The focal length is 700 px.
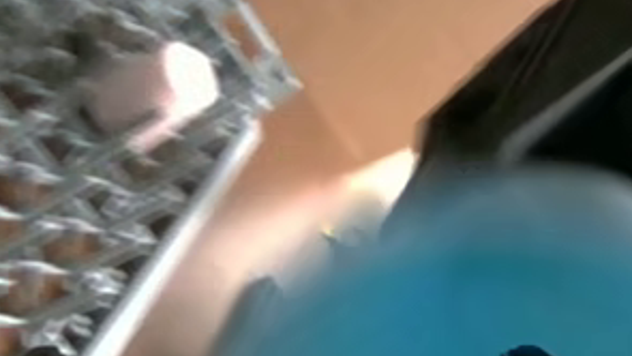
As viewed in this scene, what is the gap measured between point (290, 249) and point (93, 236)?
0.984ft

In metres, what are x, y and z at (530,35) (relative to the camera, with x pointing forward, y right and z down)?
(0.158, 0.048, -0.032)

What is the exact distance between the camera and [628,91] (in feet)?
0.570

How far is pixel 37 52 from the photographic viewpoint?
22.01 inches

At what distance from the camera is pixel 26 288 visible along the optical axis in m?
0.479

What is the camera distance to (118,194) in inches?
22.77

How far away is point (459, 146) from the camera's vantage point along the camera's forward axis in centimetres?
14.4

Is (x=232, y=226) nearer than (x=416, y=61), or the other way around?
(x=232, y=226)

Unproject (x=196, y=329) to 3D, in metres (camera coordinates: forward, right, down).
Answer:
(0.625, -0.108, 0.134)

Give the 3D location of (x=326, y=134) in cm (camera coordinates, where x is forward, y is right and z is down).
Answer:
(99.3, 1.4, -6.3)

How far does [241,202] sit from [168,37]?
19.2 centimetres

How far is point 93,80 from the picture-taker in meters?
0.592

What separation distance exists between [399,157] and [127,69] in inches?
20.70

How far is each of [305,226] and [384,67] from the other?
25.3cm

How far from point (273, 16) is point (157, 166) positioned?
1.260 feet

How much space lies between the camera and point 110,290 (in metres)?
0.527

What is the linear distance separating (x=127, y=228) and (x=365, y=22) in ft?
1.578

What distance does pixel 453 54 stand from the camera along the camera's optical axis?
0.912 metres

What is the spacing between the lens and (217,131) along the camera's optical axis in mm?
709
